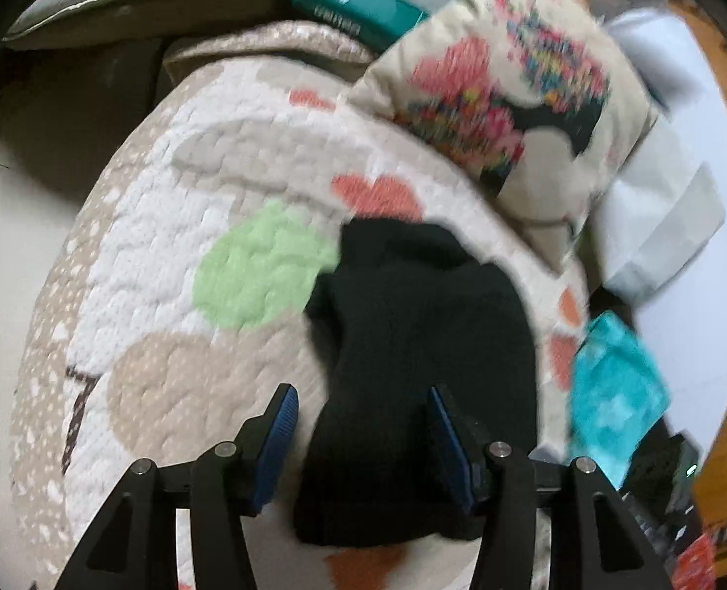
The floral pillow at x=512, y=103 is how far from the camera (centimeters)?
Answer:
Around 22.8 centimeters.
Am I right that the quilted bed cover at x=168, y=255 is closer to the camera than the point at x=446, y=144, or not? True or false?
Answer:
True.
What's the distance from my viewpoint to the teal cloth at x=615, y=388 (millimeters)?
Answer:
Around 285 millimeters.
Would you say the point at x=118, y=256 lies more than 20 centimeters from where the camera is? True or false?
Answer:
False.
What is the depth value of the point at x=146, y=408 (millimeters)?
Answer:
Around 108 millimeters.
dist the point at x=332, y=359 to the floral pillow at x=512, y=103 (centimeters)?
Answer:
Around 28.7 centimeters.
